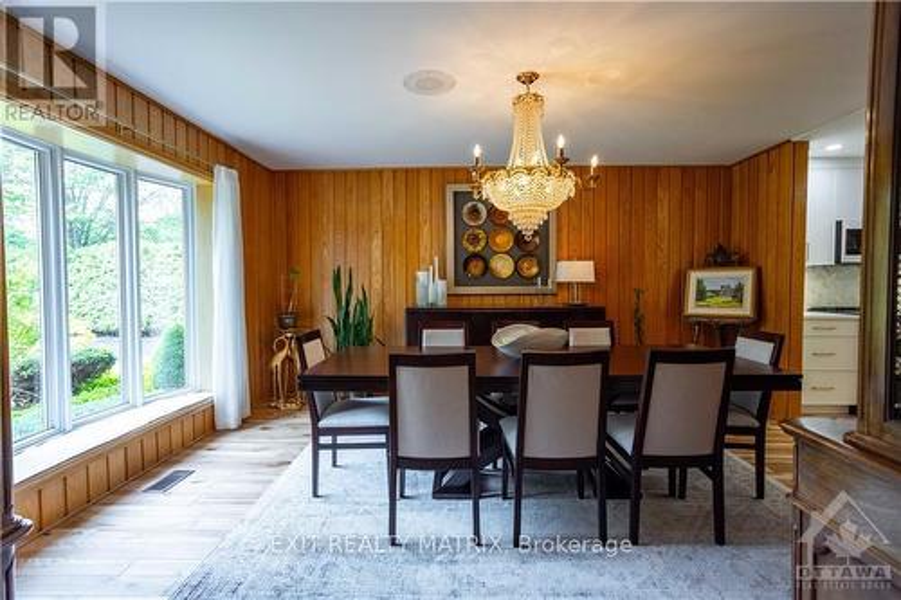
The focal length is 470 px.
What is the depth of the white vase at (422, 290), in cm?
482.4
